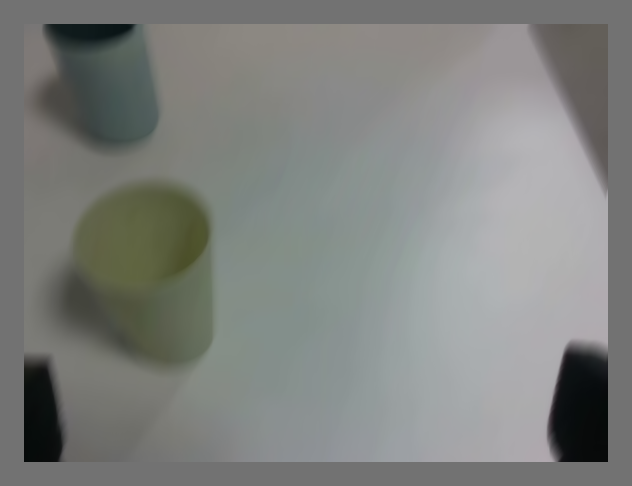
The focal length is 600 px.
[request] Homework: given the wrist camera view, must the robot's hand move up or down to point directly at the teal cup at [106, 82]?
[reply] Up.
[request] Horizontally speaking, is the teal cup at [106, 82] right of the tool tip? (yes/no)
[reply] No.
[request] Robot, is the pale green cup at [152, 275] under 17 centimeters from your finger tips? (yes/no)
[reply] No.
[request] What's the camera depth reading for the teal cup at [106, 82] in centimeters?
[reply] About 44.8 centimeters.
